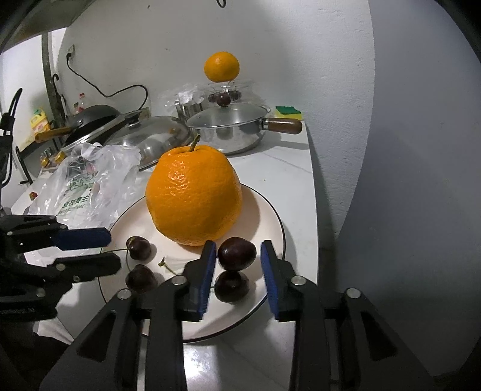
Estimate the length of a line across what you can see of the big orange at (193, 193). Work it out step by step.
True size ≈ 8.3 cm
Opposite edges: (149, 212), (237, 176)
Size in pixels = √((237 − 149)² + (212 − 176)²) = 95 px
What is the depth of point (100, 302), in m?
0.137
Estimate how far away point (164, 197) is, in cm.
13.5
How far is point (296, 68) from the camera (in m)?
0.454
